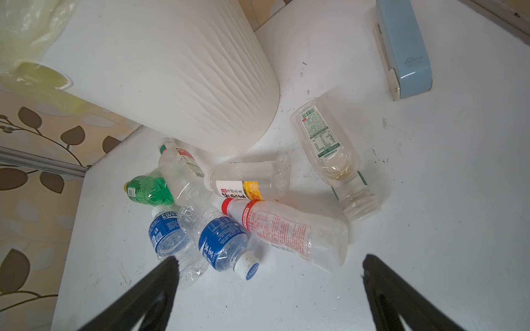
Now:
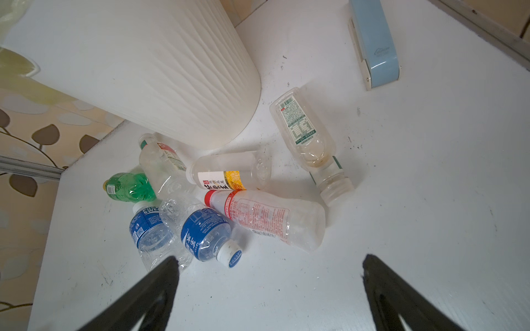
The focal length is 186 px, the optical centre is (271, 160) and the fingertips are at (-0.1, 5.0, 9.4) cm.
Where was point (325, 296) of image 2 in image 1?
[346, 318]
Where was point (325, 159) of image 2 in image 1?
[349, 172]
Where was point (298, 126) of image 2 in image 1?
[321, 138]
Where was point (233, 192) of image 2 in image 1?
[251, 202]
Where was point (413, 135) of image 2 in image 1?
[446, 150]
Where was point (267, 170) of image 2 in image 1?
[285, 181]
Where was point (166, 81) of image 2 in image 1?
[189, 92]
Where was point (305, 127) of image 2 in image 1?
[329, 140]
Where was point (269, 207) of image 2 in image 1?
[290, 222]
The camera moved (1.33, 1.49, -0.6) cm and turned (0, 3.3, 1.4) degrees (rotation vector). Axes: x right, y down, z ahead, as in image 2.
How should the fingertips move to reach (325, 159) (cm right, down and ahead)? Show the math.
Match in image 1: (349, 172)
Lens distortion: small
Corrected for the turn = (349, 172) rotated by (0, -3.3, -1.4) degrees = (337, 170)
Shift in x = 337 - 325 = 12 px
Pixels from centre = 337 - 271 = 66 px
Depth = (focal length * move right - pixels from centre * move ahead) / shift = (186 * 1.33 - 66 * (-0.6)) / 12 = (247.38 - (-39.6)) / 12 = 286.98 / 12 = 23.9 cm
Right of the camera = (x - centre x) * depth / focal length = (325 - 271) * 23.9 / 186 = 6.9 cm
Down from the camera = (y - centre y) * depth / focal length = (159 - 160) * 23.9 / 186 = -0.1 cm
Offset = (right, down, depth) - fingertips = (6.9, -0.1, 23.9) - (-0.1, 5.0, 9.4) = (7.0, -5.1, 14.5) cm
Between the fingers? no
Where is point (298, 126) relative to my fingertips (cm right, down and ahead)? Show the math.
Match in image 1: (321, 138)
Lens distortion: small
Corrected for the turn = (321, 138) rotated by (0, -3.3, -1.4) degrees = (309, 137)
Shift in x = 309 - 298 = 11 px
Pixels from centre = 309 - 271 = 38 px
Depth = (focal length * move right - pixels from centre * move ahead) / shift = (186 * 1.33 - 38 * (-0.6)) / 11 = (247.38 - (-22.8)) / 11 = 270.18 / 11 = 24.6 cm
Right of the camera ≈ 3.6 cm
Down from the camera ≈ -4.2 cm
Offset = (right, down, depth) - fingertips = (3.6, -4.2, 24.6) - (-0.1, 5.0, 9.4) = (3.7, -9.2, 15.2) cm
Between the fingers? no
